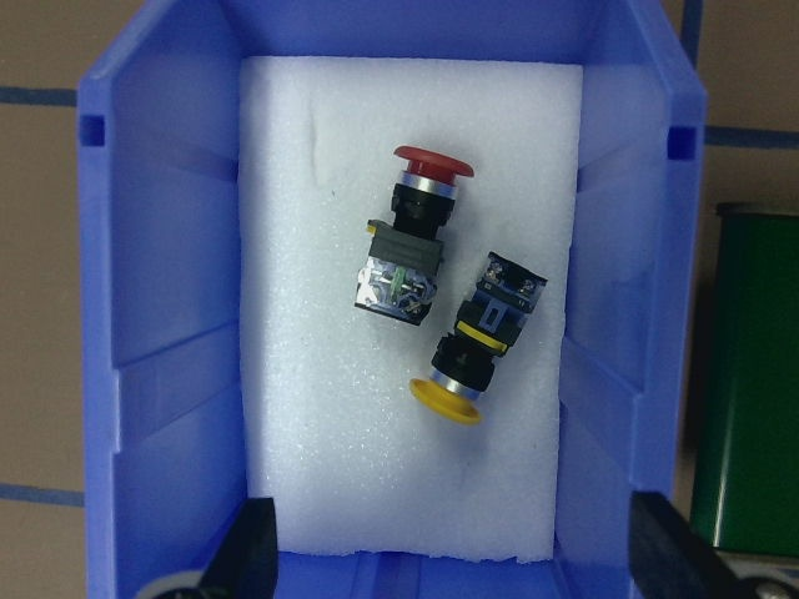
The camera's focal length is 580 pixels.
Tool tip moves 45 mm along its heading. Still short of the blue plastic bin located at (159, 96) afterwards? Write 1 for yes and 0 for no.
1
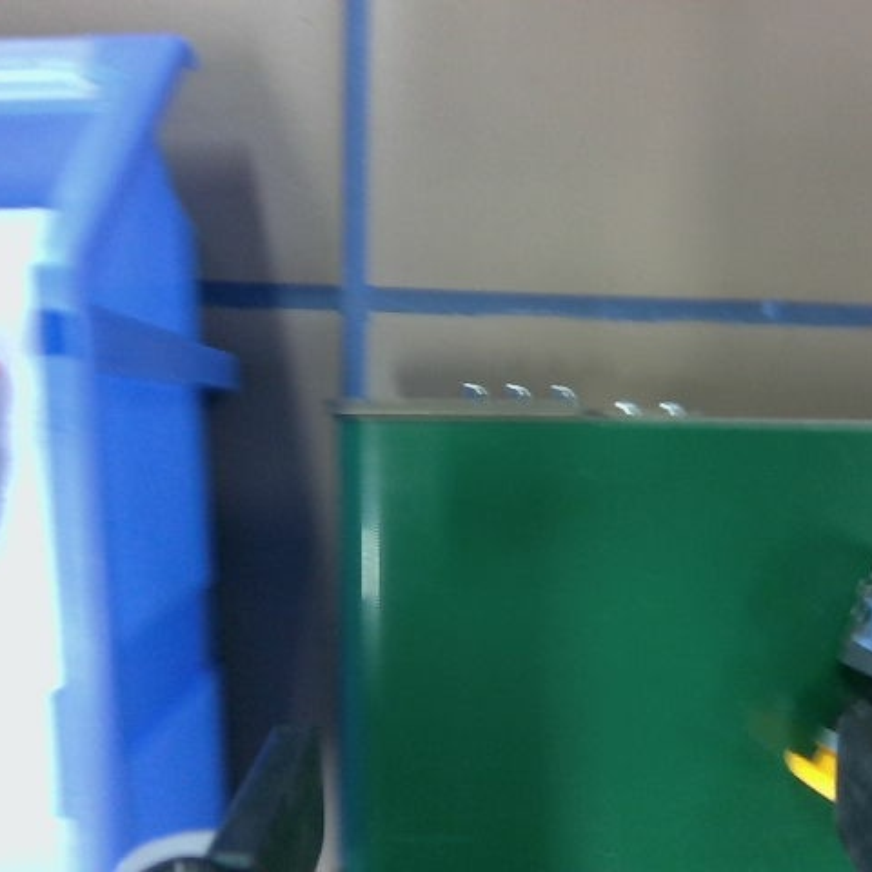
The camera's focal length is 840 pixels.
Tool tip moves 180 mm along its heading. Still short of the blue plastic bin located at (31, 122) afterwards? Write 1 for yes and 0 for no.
0
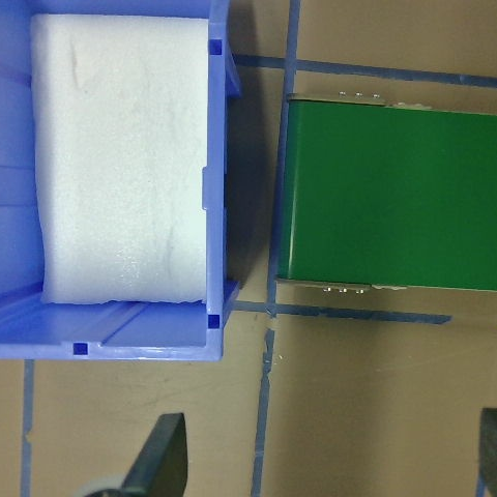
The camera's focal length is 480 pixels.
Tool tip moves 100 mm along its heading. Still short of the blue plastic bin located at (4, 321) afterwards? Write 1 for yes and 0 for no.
1
